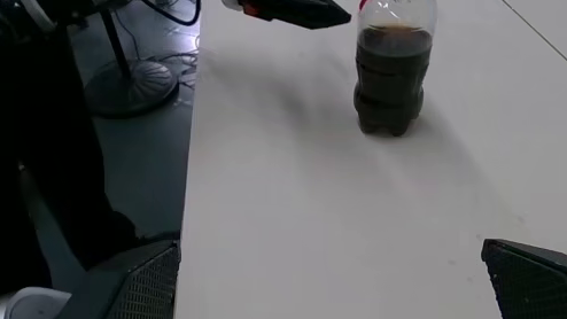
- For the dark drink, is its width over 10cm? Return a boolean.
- false
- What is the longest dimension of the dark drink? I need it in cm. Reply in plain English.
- Roughly 8.7cm at its longest.
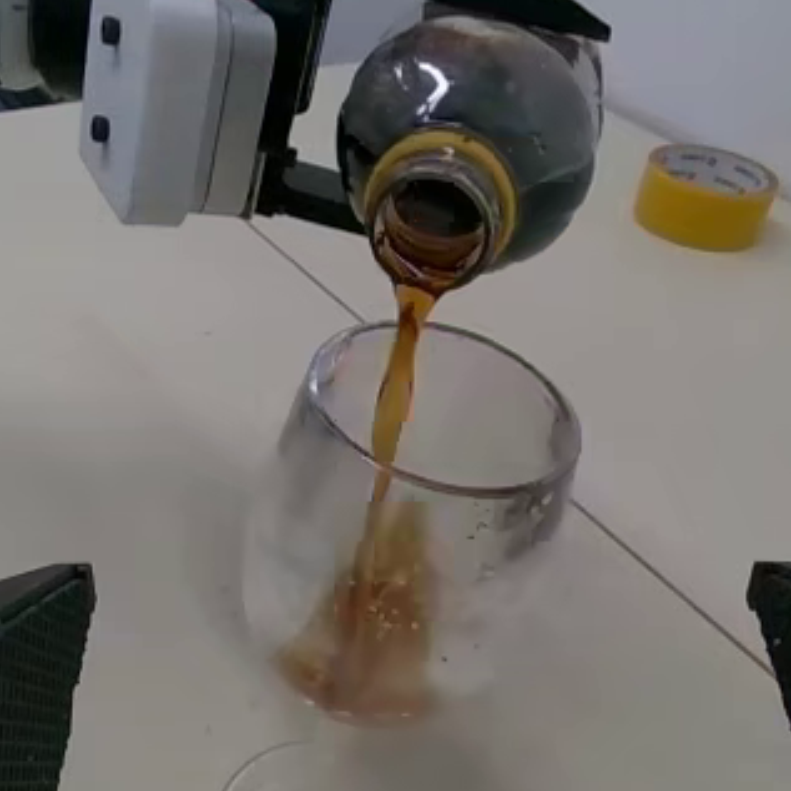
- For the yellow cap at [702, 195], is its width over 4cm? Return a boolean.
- true
